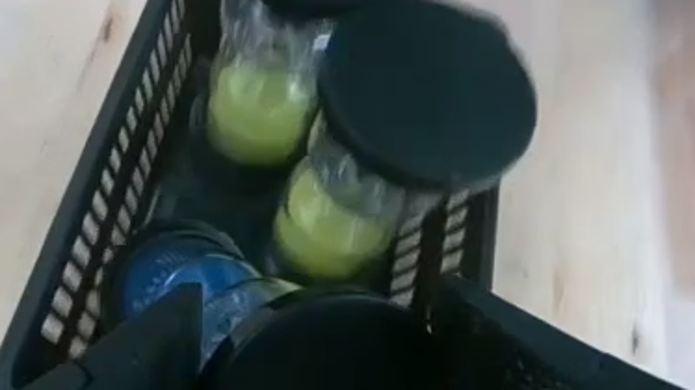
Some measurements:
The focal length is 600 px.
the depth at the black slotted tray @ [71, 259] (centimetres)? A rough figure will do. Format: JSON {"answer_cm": 14}
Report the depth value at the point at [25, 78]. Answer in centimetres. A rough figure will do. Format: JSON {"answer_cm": 21}
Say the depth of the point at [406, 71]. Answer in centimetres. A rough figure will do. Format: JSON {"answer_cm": 13}
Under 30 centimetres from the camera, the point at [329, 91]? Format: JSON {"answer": true}
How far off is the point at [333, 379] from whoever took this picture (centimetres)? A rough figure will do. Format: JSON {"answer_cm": 9}
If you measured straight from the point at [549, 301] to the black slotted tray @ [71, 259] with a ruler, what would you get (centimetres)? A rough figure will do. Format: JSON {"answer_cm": 17}
